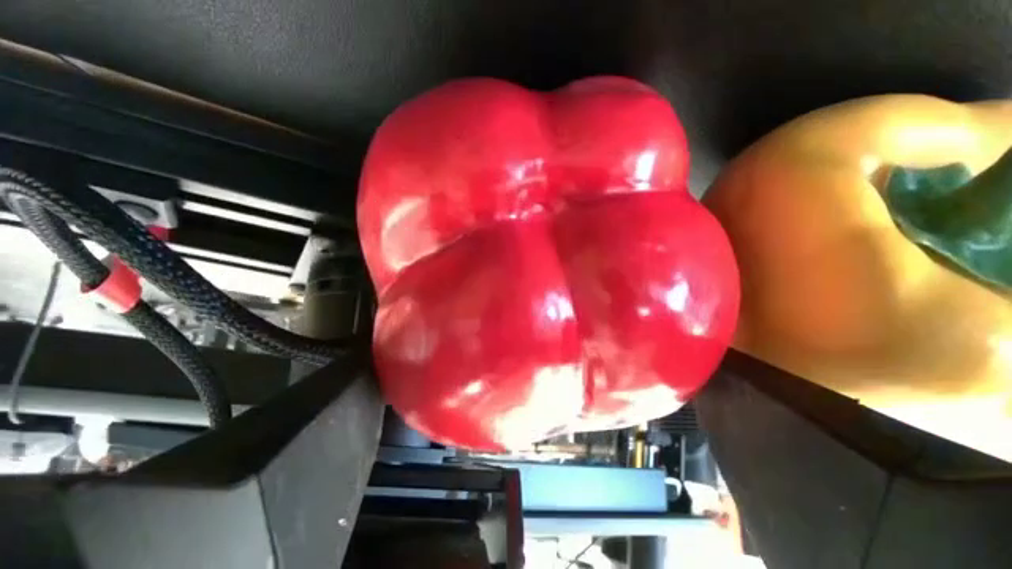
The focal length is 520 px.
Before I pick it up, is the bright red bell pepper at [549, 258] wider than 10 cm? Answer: No
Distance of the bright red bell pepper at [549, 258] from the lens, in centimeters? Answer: Its depth is about 8 cm.
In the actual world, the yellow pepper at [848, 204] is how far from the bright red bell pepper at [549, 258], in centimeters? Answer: It's about 6 cm.
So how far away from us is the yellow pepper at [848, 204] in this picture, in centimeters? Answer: Maybe 9 cm.
